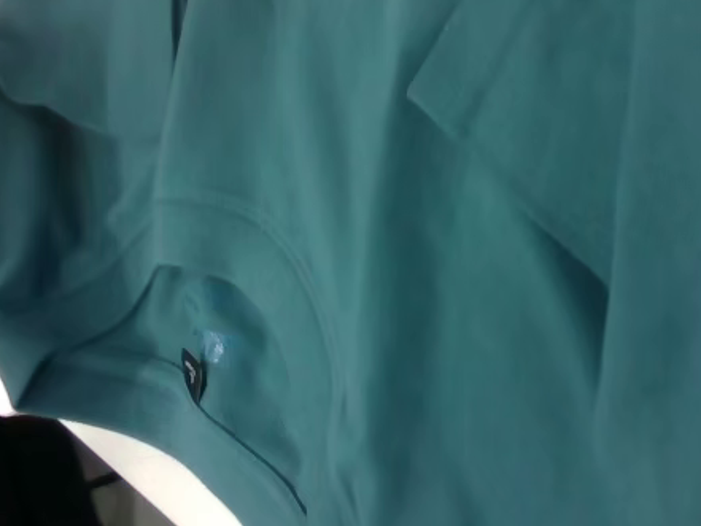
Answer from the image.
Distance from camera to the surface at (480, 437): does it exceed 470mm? no
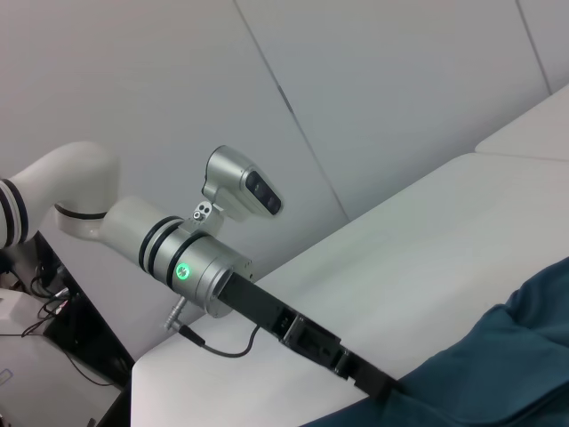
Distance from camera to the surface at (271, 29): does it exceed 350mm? yes
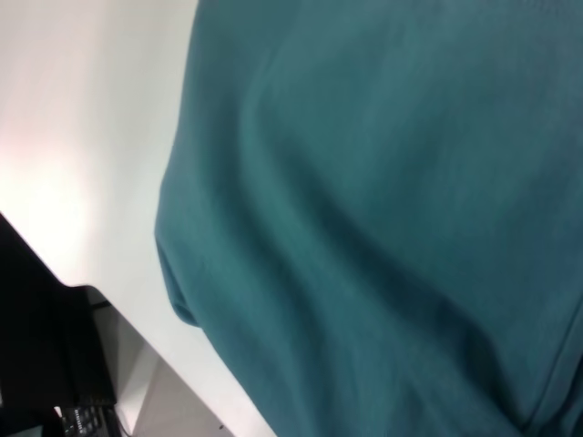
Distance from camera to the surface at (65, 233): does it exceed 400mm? yes
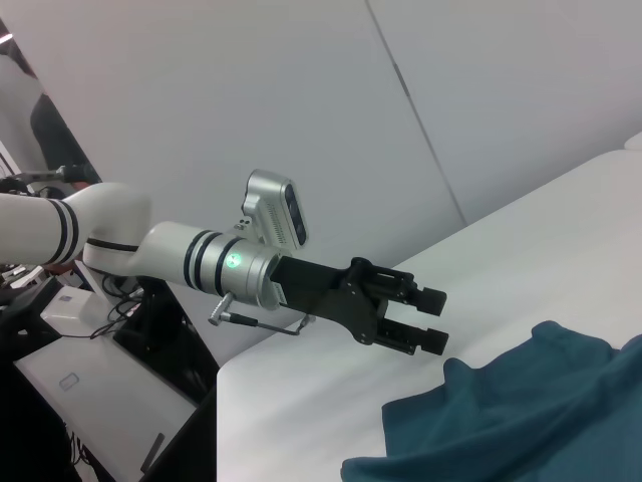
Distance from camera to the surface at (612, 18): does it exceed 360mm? yes
